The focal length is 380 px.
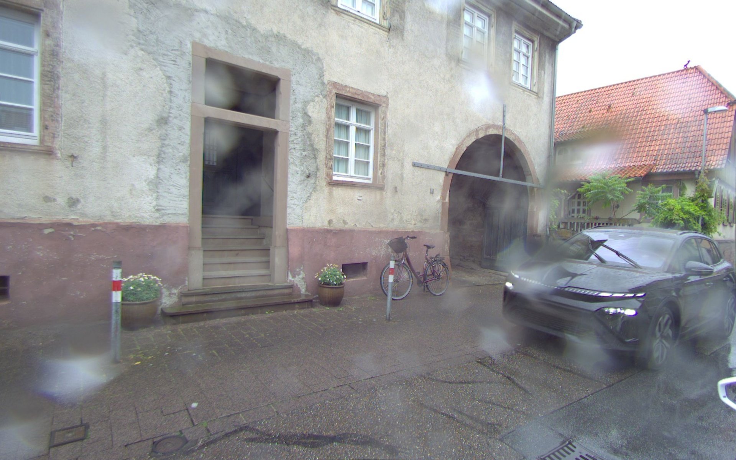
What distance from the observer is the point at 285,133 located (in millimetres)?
6090

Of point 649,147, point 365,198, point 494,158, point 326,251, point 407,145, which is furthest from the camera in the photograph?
point 649,147

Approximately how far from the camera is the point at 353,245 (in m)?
7.01

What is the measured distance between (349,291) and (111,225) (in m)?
3.82

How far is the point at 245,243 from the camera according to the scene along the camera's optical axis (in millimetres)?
6692

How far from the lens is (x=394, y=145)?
298 inches

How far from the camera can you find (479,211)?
1246 cm

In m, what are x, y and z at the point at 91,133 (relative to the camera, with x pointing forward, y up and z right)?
(4.63, 1.17, -3.43)

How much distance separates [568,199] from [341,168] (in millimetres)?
17393

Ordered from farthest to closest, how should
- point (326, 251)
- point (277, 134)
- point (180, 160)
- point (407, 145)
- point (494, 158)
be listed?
point (494, 158)
point (407, 145)
point (326, 251)
point (277, 134)
point (180, 160)

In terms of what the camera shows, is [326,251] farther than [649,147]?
No

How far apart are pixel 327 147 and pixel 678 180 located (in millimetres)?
17640

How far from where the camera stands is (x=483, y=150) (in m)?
12.3

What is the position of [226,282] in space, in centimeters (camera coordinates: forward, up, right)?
(590, -74, -225)

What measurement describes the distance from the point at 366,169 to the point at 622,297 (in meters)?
4.72

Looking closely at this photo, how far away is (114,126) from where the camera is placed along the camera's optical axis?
4743 mm

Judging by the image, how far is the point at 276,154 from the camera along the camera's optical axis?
6.11m

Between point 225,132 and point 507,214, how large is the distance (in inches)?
323

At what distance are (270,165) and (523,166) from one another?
24.1ft

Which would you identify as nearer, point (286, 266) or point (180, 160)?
point (180, 160)

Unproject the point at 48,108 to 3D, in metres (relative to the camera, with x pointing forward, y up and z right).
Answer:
(4.37, 1.38, -3.73)

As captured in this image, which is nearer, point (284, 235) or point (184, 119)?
point (184, 119)

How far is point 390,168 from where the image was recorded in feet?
24.8
